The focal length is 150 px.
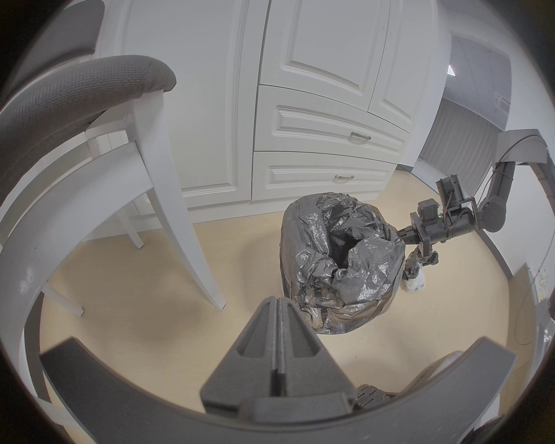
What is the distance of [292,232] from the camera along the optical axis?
0.23 m

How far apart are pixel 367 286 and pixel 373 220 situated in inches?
6.73

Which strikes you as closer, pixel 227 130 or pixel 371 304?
pixel 371 304

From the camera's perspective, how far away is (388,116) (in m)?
0.44

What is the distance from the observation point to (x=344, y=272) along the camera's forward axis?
0.17 metres

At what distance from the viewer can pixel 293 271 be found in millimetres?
186

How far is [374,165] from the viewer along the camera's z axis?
2.012 ft

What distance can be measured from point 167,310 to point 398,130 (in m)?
1.09

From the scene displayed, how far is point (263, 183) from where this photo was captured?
19.84 inches

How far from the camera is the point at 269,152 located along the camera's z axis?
43.0 cm

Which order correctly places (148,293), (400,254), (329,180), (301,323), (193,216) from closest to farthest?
(301,323) < (400,254) < (148,293) < (193,216) < (329,180)

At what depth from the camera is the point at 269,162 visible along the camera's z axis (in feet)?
1.49

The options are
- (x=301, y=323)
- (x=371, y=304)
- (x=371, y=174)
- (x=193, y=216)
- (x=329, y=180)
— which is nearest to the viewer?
(x=301, y=323)

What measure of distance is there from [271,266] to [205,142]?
1.301 feet

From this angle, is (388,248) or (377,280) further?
(388,248)

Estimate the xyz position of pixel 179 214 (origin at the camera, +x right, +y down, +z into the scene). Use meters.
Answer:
(-0.096, -0.008, 0.131)

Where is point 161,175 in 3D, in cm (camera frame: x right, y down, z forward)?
(-9.2, -3.7, 9.8)

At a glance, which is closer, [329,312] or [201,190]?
[329,312]

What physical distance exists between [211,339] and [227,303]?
9.9 cm

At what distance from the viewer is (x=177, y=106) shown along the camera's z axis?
0.841 feet

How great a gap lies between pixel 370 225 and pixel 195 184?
0.48 m

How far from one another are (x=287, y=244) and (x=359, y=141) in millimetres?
537

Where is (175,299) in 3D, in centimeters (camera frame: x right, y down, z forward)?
(-27.2, 20.5, 32.8)
